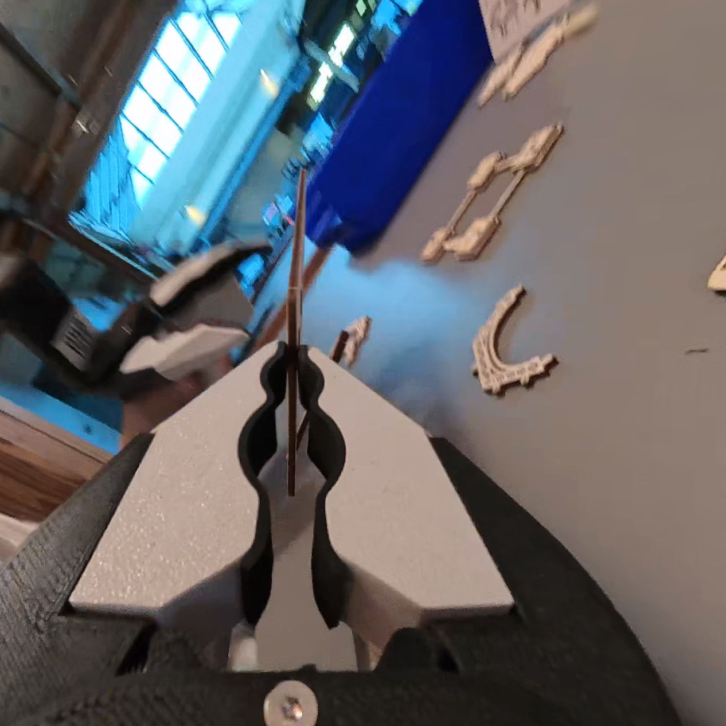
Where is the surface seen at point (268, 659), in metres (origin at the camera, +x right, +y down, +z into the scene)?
(-0.050, 0.153, 0.222)

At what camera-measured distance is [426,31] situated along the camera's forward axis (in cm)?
54.1

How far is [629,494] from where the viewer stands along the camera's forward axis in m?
0.13

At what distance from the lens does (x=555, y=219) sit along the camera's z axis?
0.24 metres

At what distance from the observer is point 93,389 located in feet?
0.99

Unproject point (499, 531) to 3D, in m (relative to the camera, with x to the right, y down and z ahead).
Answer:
(0.021, 0.028, 0.077)

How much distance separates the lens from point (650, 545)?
114 mm

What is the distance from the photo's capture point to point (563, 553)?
0.248 feet

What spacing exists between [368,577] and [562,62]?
401mm

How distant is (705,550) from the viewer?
0.10m

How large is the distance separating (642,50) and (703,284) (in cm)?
18.2

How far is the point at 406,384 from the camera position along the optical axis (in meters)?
0.27

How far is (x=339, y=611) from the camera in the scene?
0.07 m

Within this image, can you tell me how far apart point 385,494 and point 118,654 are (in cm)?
4.7

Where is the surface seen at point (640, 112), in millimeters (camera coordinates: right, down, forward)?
(116, -107, 231)
